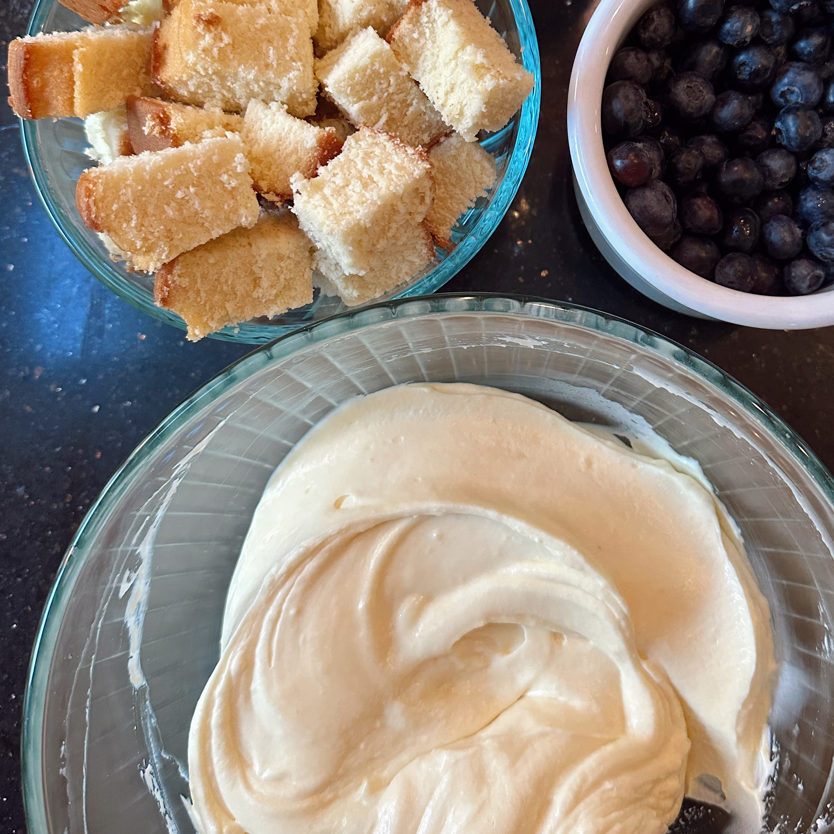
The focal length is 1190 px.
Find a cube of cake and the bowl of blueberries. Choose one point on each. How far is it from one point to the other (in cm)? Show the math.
Cube of cake: pixel (168, 199), depth ≈ 27.9 cm
Bowl of blueberries: pixel (779, 122), depth ≈ 32.7 cm
Gap in the image plane ≈ 15.6 cm
Depth gap = 32.7 − 27.9 = 4.8 cm
Distance = √(gap in the image plane² + depth gap²) = √(15.6² + 4.8²) = 16.3 cm
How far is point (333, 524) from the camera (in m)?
0.271
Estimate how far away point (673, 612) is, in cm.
28.4
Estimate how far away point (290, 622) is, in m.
0.271
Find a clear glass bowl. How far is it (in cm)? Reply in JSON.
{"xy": [501, 144], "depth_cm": 32.5}
